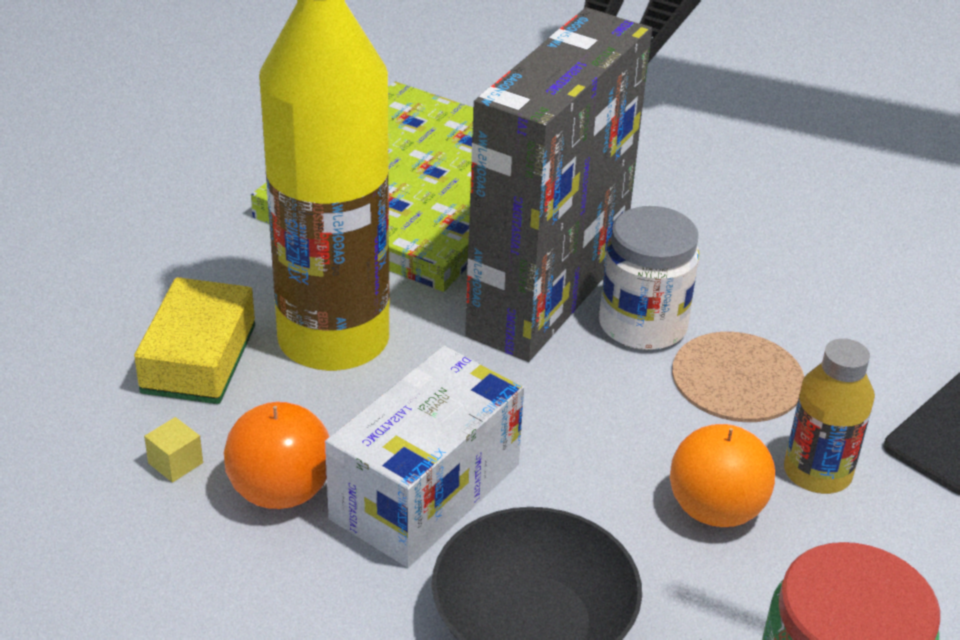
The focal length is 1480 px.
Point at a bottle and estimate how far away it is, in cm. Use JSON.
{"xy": [831, 419], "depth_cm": 100.0}
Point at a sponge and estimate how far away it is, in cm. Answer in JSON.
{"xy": [195, 340], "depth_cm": 109.0}
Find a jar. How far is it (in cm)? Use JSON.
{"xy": [649, 277], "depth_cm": 110.8}
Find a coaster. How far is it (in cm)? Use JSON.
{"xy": [737, 376], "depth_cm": 113.2}
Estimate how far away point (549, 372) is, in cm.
113.5
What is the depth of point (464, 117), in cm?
136.9
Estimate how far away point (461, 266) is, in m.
1.220
